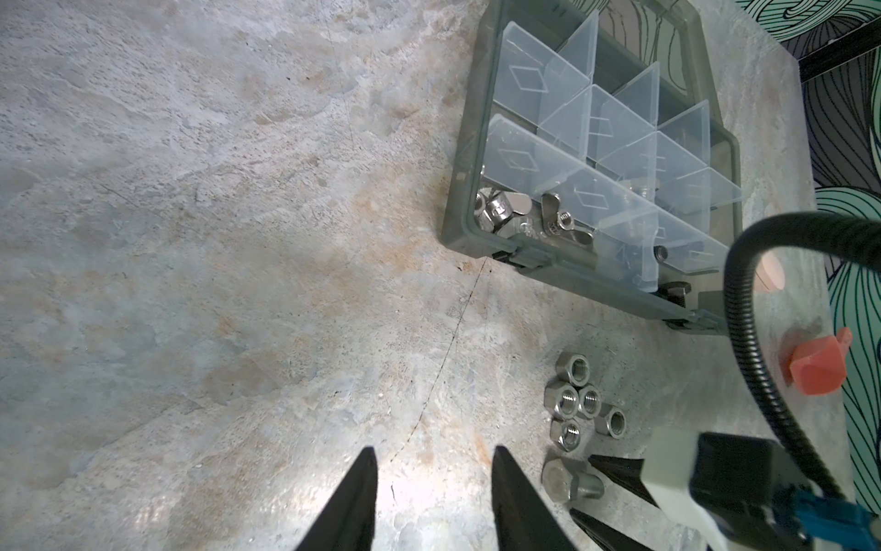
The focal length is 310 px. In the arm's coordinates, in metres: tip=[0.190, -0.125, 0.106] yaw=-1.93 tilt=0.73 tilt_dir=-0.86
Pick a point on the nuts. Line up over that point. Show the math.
Nuts: at (584, 405)
Going straight down, the gripper lands at: (362, 400)
Offset right in the picture: about 0.178 m
Offset up in the picture: about -0.017 m
Picture right, in the arm's axes = (cos(yaw), sin(yaw)) = (cos(-1.93), sin(-1.93)) = (-0.352, -0.936)
Picture up, in the arm's axes = (-sin(yaw), cos(yaw)) = (0.936, -0.352)
Move = offset right * picture right + offset up * picture up = 0.178 * (-0.352, -0.936) + (-0.017) * (0.936, -0.352) = (-0.079, -0.161) m
Goal = tip + move = (0.190, -0.125) + (-0.079, -0.161) = (0.111, -0.286) m
Distance to move = sqrt((-0.079)^2 + (-0.161)^2) = 0.179 m
Lined up before the move (within 0.02 m)? 0.179 >= 0.02, so no
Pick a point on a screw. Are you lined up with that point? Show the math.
Screw: at (569, 481)
Going straight down, the gripper lands at: (362, 400)
Offset right in the picture: about 0.142 m
Offset up in the picture: about -0.059 m
Picture right, in the arm's axes = (cos(yaw), sin(yaw)) = (cos(-1.93), sin(-1.93)) = (-0.352, -0.936)
Picture up, in the arm's axes = (-sin(yaw), cos(yaw)) = (0.936, -0.352)
Move = offset right * picture right + offset up * picture up = 0.142 * (-0.352, -0.936) + (-0.059) * (0.936, -0.352) = (-0.105, -0.112) m
Goal = tip + move = (0.190, -0.125) + (-0.105, -0.112) = (0.085, -0.237) m
Distance to move = sqrt((-0.105)^2 + (-0.112)^2) = 0.154 m
Lined up (within 0.02 m)? 0.154 >= 0.02, so no
